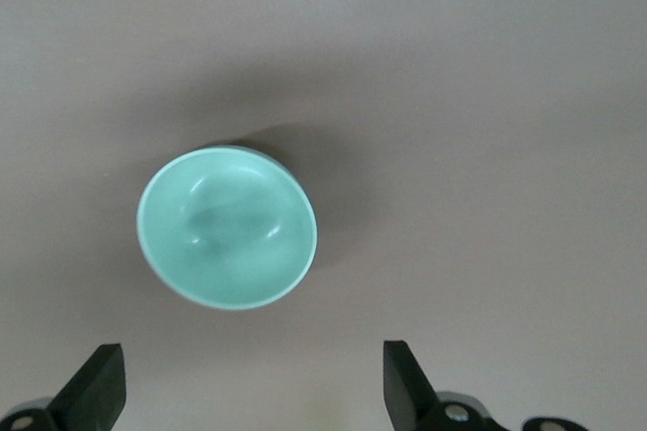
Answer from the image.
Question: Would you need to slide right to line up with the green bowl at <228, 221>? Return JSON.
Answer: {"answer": false}

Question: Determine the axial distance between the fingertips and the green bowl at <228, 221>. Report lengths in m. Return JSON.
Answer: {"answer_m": 0.216}

